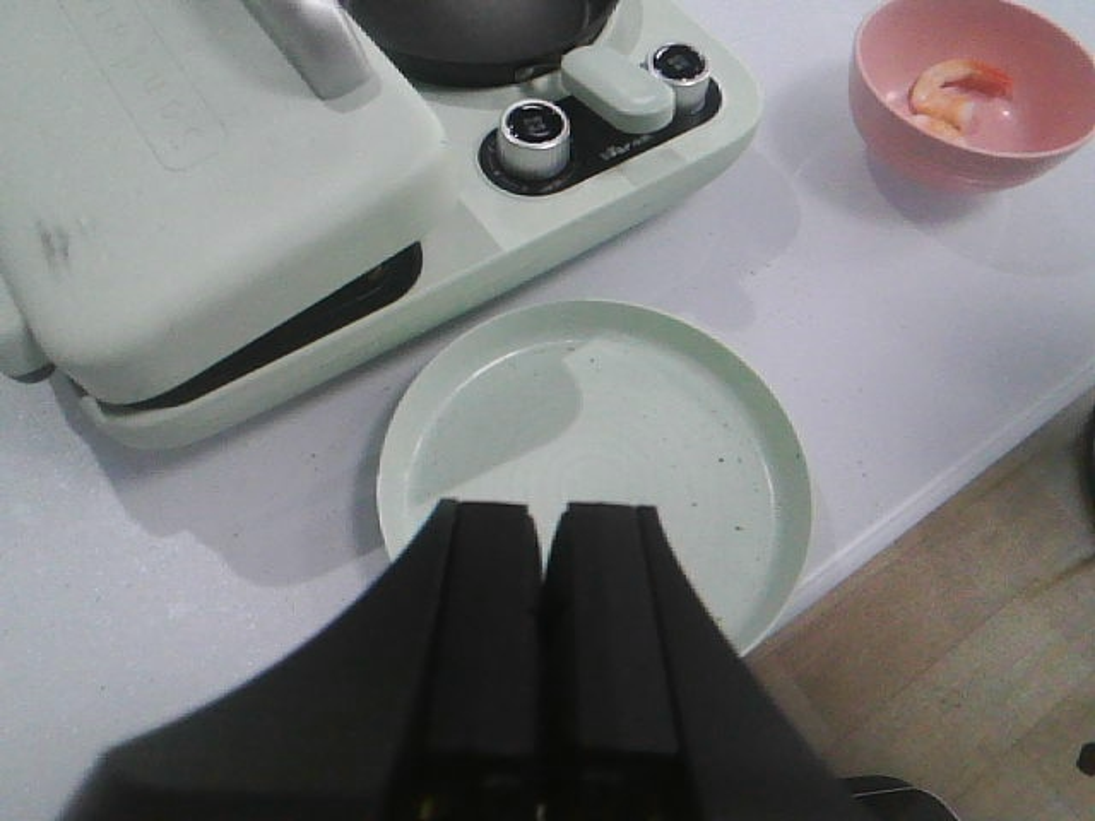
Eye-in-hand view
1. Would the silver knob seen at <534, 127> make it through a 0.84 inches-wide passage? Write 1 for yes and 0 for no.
0
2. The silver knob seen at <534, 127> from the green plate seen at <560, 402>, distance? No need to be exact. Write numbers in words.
five inches
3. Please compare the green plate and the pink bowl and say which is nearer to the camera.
the green plate
